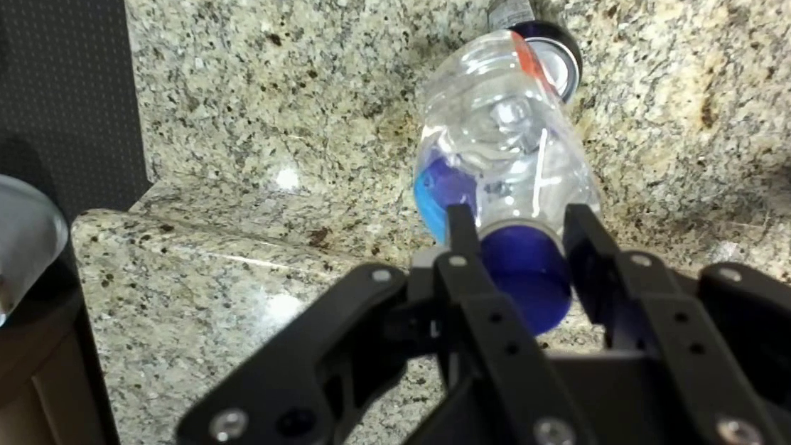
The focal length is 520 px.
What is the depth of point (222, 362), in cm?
49.8
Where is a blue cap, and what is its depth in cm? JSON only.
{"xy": [524, 261], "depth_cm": 15.4}
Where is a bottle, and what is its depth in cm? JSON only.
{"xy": [502, 163], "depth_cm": 19.0}
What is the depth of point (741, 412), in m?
0.073
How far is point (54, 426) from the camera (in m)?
1.801
